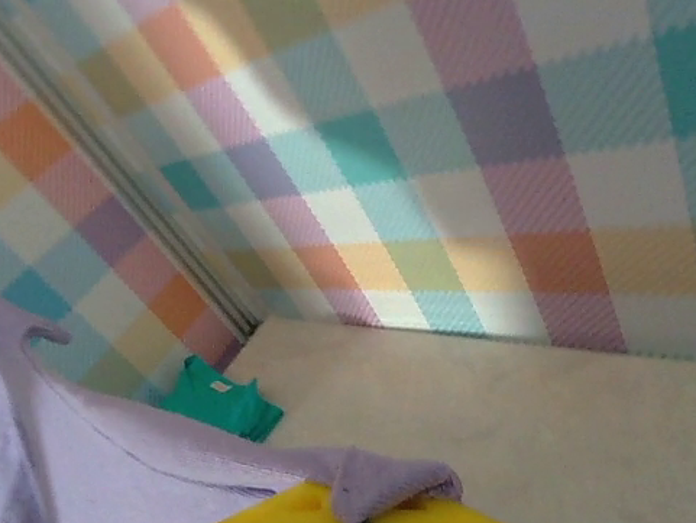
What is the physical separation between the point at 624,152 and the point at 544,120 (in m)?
0.07

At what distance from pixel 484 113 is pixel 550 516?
15.02 inches

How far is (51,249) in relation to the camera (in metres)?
0.85

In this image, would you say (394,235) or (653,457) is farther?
(394,235)

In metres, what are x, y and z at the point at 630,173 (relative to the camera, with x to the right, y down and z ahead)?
(0.243, -0.076, 0.491)

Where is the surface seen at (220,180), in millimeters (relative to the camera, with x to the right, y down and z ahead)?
(-182, -115, 821)

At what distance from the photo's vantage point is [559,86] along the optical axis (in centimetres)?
47.0

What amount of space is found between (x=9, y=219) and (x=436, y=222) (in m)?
0.61

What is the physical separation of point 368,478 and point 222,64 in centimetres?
64.0

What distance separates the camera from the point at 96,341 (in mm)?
896

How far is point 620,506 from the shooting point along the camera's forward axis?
50.1 cm

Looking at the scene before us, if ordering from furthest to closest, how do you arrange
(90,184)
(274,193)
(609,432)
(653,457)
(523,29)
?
(90,184)
(274,193)
(609,432)
(653,457)
(523,29)

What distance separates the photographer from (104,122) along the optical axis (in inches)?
34.06

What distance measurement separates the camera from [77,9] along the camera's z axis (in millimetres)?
711

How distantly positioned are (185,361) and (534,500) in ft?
2.06

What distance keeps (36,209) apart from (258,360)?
412mm

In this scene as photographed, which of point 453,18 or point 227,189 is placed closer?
point 453,18

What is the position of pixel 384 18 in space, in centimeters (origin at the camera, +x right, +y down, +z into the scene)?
(3.2, -21.3, 50.8)

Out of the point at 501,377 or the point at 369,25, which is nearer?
the point at 369,25

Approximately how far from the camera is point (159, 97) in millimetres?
753

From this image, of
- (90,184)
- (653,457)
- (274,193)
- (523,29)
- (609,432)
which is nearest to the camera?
(523,29)

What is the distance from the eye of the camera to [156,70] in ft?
2.35

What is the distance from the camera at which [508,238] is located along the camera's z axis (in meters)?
0.61
